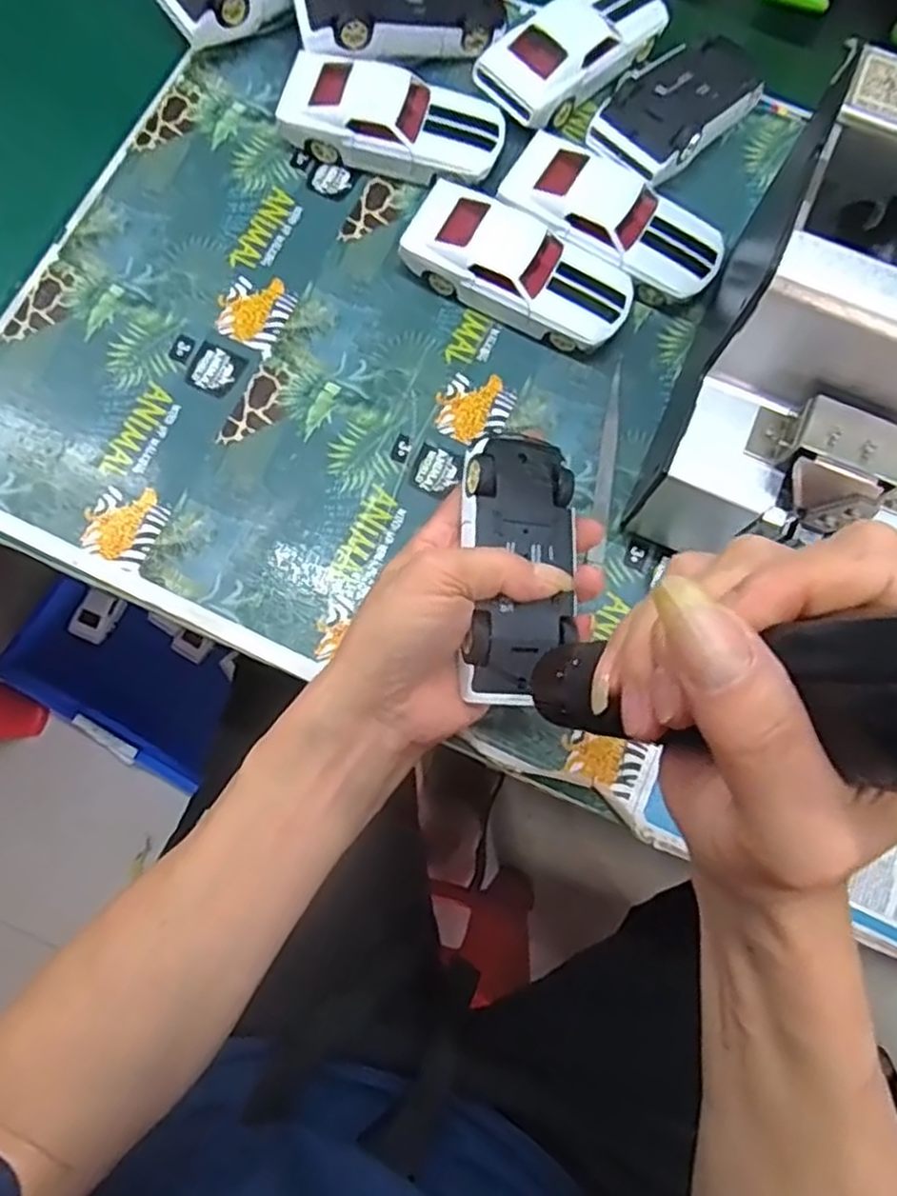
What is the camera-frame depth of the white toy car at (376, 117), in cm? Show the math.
Opposite edges: (280, 95), (502, 149)
Actual span parallel to the image plane ≈ 13.3 cm
Apparent span = sqrt((502 - 280)^2 + (149 - 95)^2) = 228 px
Focal length ≈ 720 px
Distance from the camera = focal length * actual span / apparent span = 720 * 13.3 / 228 = 42.0 cm
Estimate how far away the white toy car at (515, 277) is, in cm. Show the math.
Opposite edges: (411, 220), (625, 323)
Actual span parallel to the image plane ≈ 13.2 cm
Apparent span = sqrt((625 - 411)^2 + (323 - 220)^2) = 237 px
Distance from the camera = focal length * actual span / apparent span = 720 * 13.2 / 237 = 40.1 cm
